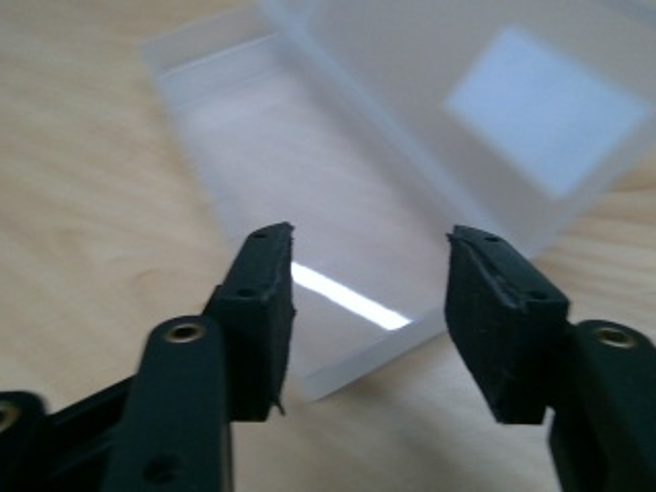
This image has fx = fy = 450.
Operator: From where this photo was taken, how far away is pixel x=31, y=158?
(a) 797 millimetres (b) 220 millimetres (c) 338 millimetres (d) 519 millimetres
Robot: (b)
Operator: Is pixel x=249, y=95 at less than 100 millimetres from the camera?
(a) No (b) Yes
Robot: (a)
Operator: Let me know the depth of pixel x=519, y=370.
(a) 73 millimetres (b) 115 millimetres (c) 29 millimetres (d) 46 millimetres
Robot: (a)
Operator: Work out how far pixel x=232, y=236 is from the camera's viewpoint.
(a) 371 millimetres (b) 174 millimetres
Robot: (b)
